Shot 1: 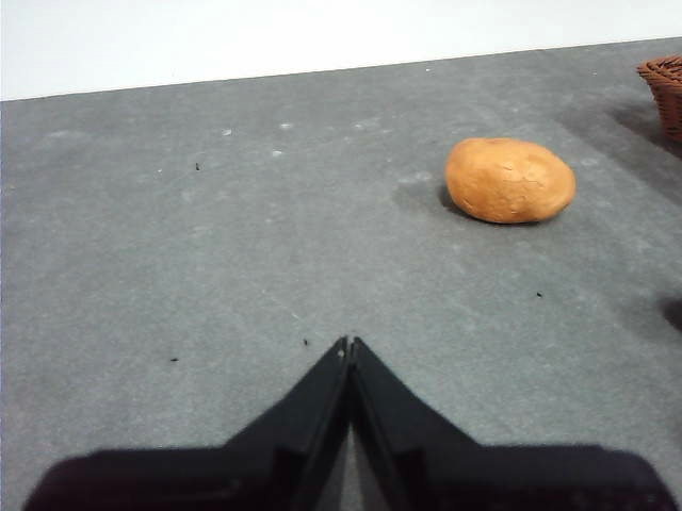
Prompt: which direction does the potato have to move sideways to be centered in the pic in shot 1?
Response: Left.

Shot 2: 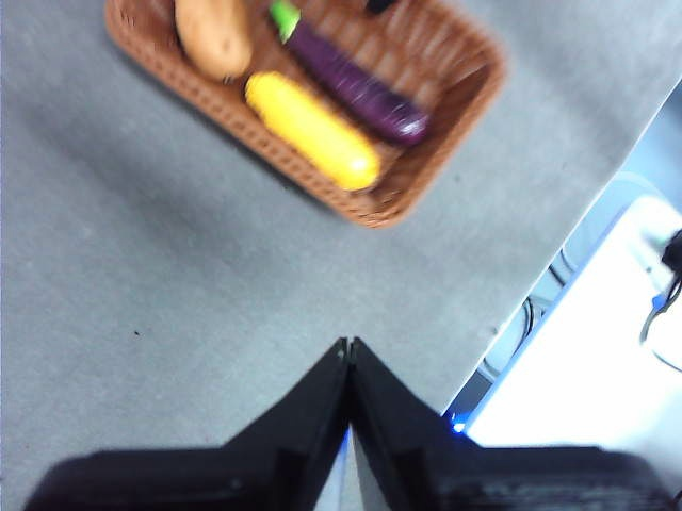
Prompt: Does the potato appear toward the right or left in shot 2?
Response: Left.

